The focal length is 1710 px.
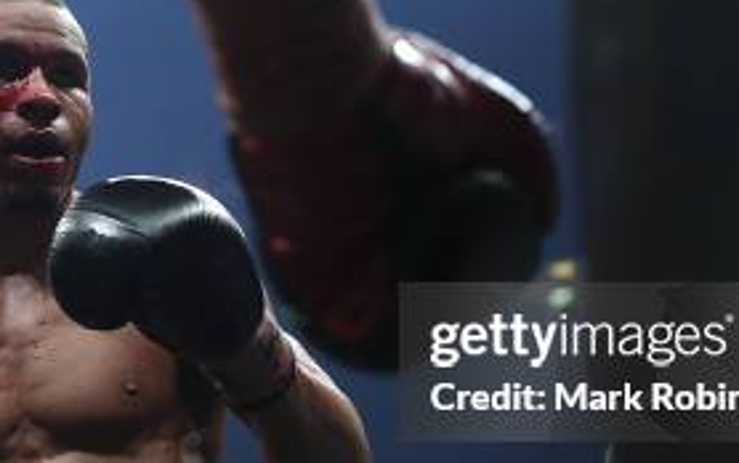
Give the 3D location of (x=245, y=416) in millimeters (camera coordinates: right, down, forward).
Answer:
(-177, 265, 2446)

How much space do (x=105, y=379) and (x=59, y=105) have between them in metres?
0.46

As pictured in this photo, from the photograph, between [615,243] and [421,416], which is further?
[421,416]

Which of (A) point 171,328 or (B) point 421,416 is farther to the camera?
(B) point 421,416

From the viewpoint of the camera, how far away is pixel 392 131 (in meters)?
1.01

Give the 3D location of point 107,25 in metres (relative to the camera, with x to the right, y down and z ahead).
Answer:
(-1.25, -0.99, 8.09)

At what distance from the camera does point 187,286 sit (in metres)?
1.87

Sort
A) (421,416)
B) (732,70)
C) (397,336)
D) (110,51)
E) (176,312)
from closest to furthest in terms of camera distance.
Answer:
(732,70) < (397,336) < (176,312) < (421,416) < (110,51)

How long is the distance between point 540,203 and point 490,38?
744 centimetres

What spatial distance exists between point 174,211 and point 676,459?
3.89 ft

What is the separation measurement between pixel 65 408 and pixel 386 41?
1.75m

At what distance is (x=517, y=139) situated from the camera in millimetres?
1081

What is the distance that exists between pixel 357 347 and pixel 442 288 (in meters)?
0.09

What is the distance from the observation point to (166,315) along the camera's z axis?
1.88 metres

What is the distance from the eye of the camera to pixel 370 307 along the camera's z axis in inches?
41.9

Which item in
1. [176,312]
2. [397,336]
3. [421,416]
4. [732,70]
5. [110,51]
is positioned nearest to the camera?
[732,70]

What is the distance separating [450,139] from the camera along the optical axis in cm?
103

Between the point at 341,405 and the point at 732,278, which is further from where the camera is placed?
the point at 341,405

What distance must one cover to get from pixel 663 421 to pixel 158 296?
1094 mm

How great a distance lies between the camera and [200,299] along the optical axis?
188 centimetres

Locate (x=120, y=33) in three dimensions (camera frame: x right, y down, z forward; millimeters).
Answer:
(-1189, -948, 8098)

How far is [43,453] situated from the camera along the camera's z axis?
263 centimetres

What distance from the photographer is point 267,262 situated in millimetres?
1074
